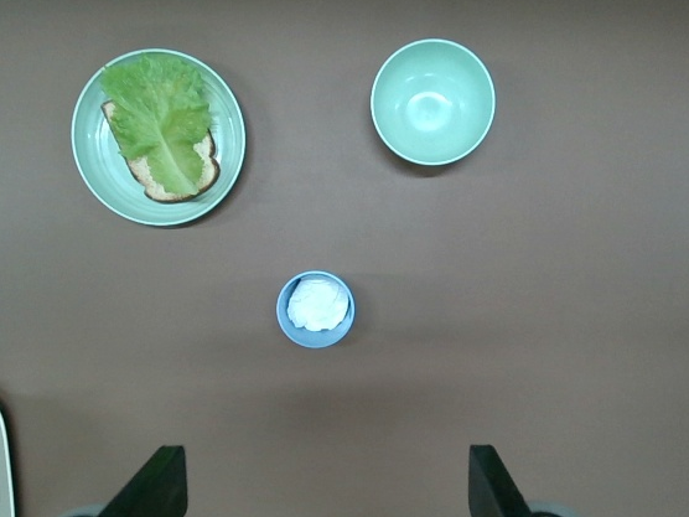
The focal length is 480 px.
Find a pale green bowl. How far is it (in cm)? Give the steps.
Pixel: (434, 98)
Opposite edges: (433, 39), (433, 164)
Size in the image = 164 - 39 = 125 px
Physical size ≈ 13.3 cm
Distance = focal length · physical size / size in the image = 480 · 13.3 / 125 = 51.1 cm
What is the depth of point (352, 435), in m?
0.600
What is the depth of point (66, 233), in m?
0.575
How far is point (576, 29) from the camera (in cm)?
56.0
